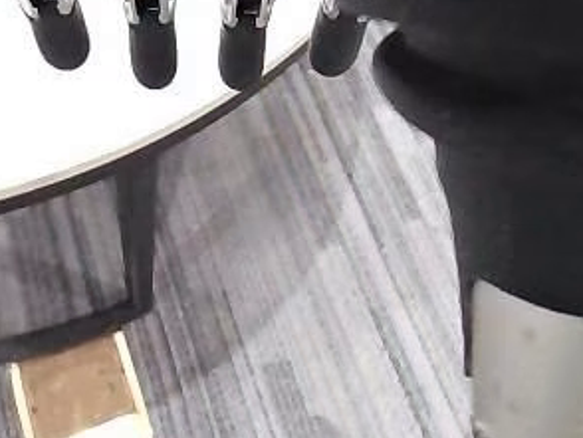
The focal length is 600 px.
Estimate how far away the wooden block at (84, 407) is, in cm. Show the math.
True size ≈ 11.1 cm
Opposite edges: (22, 426), (140, 390)
Size in pixels = √((140 − 22)² + (426 − 390)²) = 123 px
Depth = focal length × true size ÷ size in pixels = 600 × 11.1 ÷ 123 = 54.1 cm
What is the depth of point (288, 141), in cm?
67.6
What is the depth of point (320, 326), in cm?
60.7
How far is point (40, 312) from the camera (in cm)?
61.7
